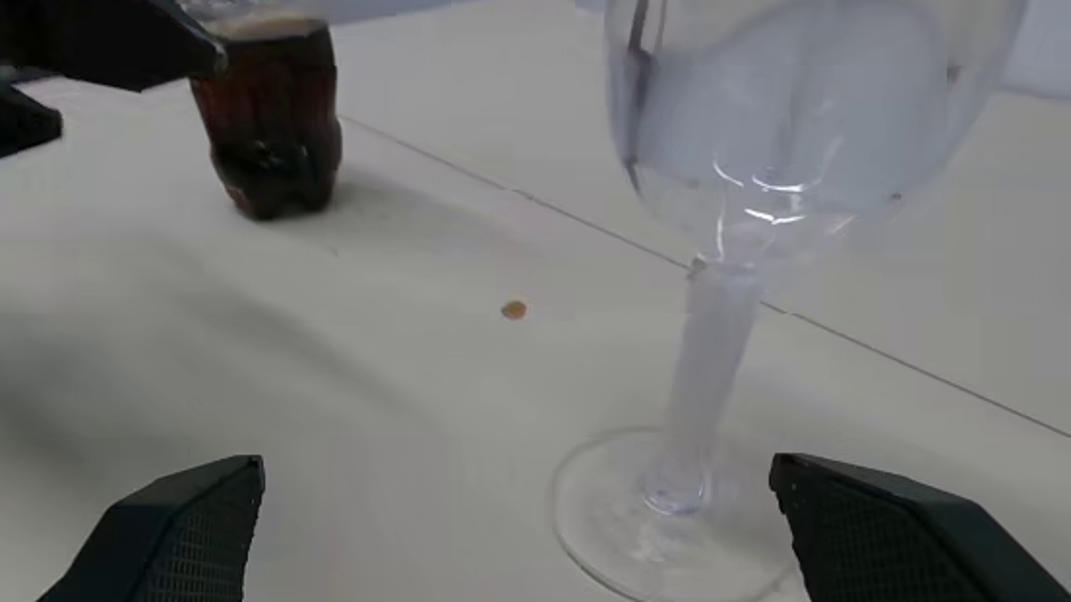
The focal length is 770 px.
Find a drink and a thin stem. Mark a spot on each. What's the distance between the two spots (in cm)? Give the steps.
Drink: at (268, 111), depth ≈ 34.4 cm
Thin stem: at (725, 299), depth ≈ 17.4 cm
Gap in the image plane ≈ 18.0 cm
Depth gap = 34.4 - 17.4 = 17.0 cm
Distance = √(gap in the image plane² + depth gap²) = √(18.0² + 17.0²) = 24.8 cm
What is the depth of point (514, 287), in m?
0.330
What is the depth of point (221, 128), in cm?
34.7
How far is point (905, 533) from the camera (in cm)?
7.5
